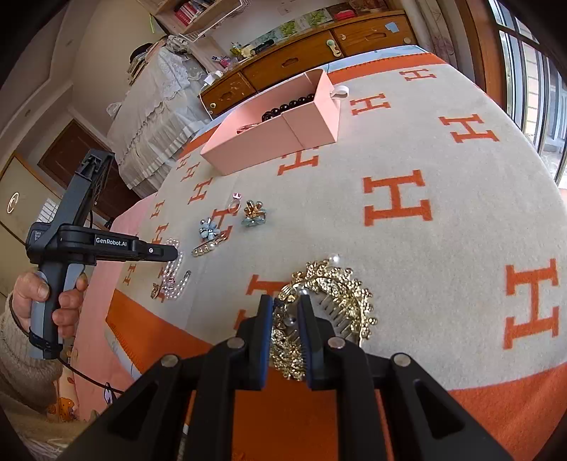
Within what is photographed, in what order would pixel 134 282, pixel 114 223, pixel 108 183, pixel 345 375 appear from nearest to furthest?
pixel 345 375, pixel 134 282, pixel 114 223, pixel 108 183

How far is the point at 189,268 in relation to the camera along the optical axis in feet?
0.724

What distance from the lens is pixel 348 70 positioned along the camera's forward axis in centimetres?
28.3

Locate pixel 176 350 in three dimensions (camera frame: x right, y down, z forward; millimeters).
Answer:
(-104, 102, 172)

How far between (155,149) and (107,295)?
1133mm

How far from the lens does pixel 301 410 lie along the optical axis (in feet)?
0.316

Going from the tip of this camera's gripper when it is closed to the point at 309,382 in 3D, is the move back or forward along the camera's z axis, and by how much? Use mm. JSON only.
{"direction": "back", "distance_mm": 62}

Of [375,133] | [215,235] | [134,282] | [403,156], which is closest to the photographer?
[403,156]

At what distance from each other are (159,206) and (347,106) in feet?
1.322

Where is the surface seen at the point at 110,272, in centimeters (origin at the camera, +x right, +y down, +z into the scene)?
(-96.5, 15.6, 91.2)

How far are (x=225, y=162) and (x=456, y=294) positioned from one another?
273 millimetres

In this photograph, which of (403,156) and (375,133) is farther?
(375,133)

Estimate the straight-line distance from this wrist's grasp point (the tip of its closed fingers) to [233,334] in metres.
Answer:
0.053

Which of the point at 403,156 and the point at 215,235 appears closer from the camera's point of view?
the point at 403,156

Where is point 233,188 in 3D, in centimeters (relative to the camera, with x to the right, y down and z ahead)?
(-6.1, -6.7, 25.1)

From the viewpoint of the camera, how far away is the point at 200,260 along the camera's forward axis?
8.49 inches

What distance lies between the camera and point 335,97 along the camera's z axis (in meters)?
0.199

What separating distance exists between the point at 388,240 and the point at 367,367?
81 mm

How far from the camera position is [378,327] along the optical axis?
10.1 centimetres

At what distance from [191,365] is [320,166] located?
18.0cm

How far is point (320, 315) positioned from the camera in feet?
0.399

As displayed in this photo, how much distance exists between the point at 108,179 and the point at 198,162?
3.305 meters

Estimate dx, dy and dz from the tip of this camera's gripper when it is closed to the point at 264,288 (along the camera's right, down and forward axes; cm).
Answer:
(-1.6, -0.4, 2.5)

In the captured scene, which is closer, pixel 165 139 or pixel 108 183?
pixel 165 139

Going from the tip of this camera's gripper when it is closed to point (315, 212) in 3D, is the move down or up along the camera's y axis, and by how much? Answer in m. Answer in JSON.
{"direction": "up", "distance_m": 0.060}

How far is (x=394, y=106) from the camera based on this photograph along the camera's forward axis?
0.176 m

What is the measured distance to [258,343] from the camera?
8.3 cm
